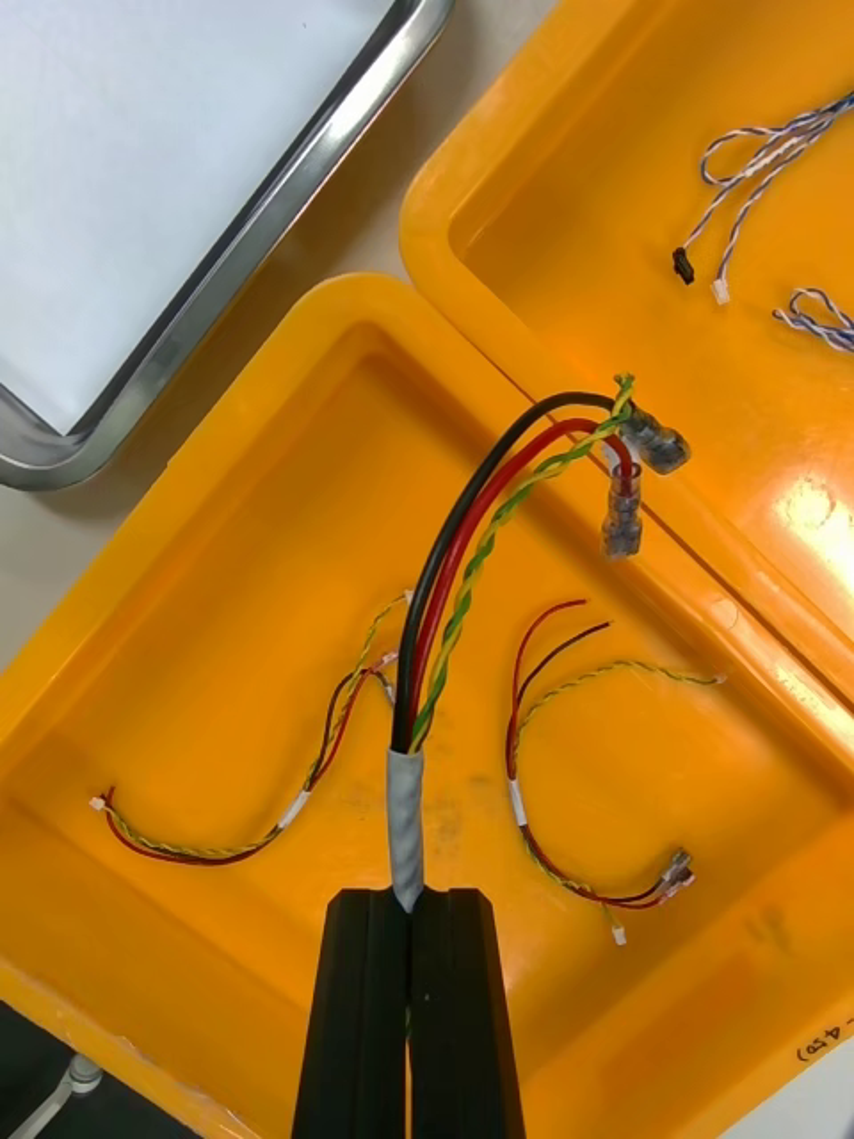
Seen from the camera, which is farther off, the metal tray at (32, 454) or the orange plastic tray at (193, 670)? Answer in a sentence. Comparing how far the metal tray at (32, 454) and the orange plastic tray at (193, 670) are from the camera, the farther is the orange plastic tray.
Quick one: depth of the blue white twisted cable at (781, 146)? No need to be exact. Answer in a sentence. The range from the camera to the blue white twisted cable at (781, 146) is 257 mm.
